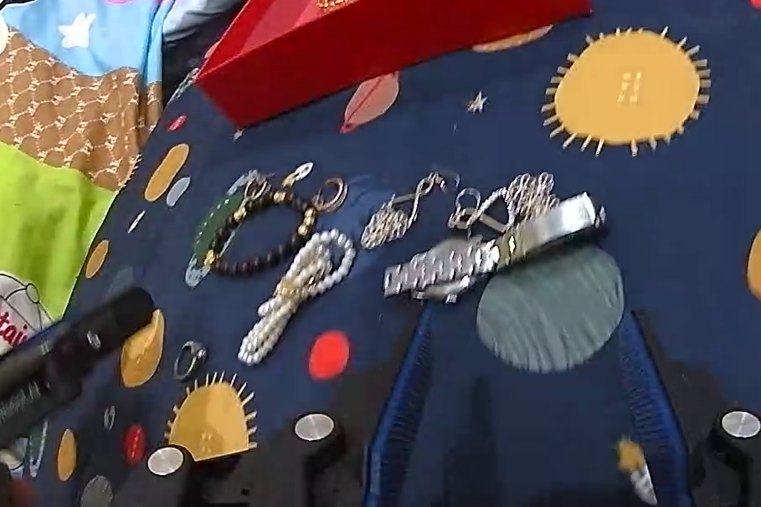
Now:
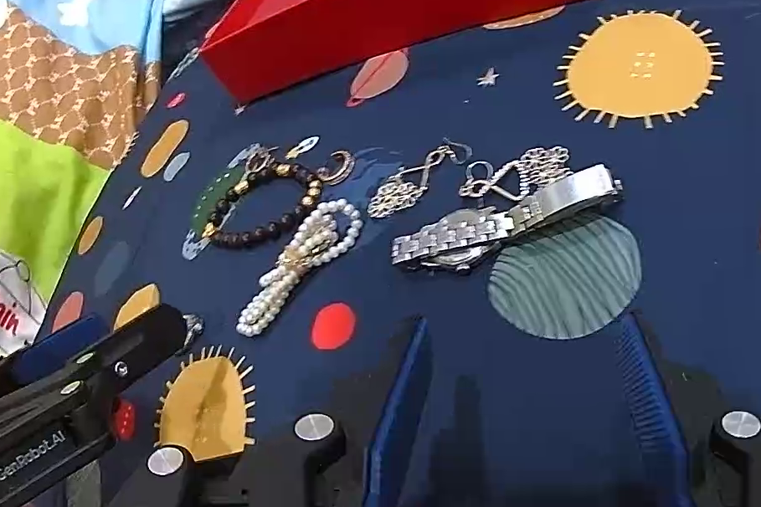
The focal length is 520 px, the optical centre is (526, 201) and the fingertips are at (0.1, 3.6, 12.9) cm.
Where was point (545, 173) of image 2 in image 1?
[532, 201]
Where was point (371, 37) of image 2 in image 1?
[363, 60]
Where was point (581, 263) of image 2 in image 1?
[566, 294]
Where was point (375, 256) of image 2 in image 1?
[367, 287]
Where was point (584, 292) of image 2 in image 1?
[568, 323]
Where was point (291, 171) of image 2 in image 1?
[287, 199]
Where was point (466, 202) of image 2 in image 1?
[455, 232]
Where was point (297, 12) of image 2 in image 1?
[291, 37]
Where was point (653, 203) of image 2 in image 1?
[638, 234]
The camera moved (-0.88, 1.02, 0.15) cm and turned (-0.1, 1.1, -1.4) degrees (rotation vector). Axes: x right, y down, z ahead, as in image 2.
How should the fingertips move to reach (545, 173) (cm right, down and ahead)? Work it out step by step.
Same point in image 1: (532, 201)
Lens distortion: small
Corrected for the turn = (532, 201) rotated by (0.1, -1.1, 1.4) degrees = (522, 200)
Parallax in y = 200 - 173 = 27 px
Pixels from centre = 200 - 201 = -1 px
Depth = (focal length * move down - pixels from centre * move ahead) / parallax = (520 * 1.02 - (-1) * 0.15) / 27 = (530.4 - (-0.15)) / 27 = 530.55 / 27 = 19.6 cm
Right of the camera = (x - centre x) * depth / focal length = (545 - 526) * 19.6 / 520 = 0.7 cm
Down from the camera = (y - centre y) * depth / focal length = (173 - 201) * 19.6 / 520 = -1.1 cm
From the fingertips = (right, down, depth) - fingertips = (0.7, -1.1, 19.6) - (0.1, 3.6, 12.9) = (0.6, -4.7, 6.7) cm
Between the fingers? no
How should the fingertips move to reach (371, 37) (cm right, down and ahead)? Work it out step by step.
Same point in image 1: (363, 60)
Lens distortion: too large to triangulate
Depth ≈ 26.4 cm
Right of the camera ≈ -8.5 cm
Down from the camera ≈ -8.9 cm
From the fingertips = (right, down, depth) - fingertips = (-8.5, -8.9, 26.4) - (0.1, 3.6, 12.9) = (-8.6, -12.5, 13.5) cm
Between the fingers? no
